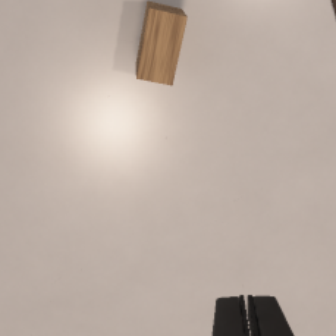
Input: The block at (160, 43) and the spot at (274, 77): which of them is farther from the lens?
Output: The spot at (274, 77).
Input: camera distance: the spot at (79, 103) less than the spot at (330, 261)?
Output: Yes.
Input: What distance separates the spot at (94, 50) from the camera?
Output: 15.8 in.
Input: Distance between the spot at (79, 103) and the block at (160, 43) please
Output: 4.1 in.
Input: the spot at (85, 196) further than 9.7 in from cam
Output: Yes.
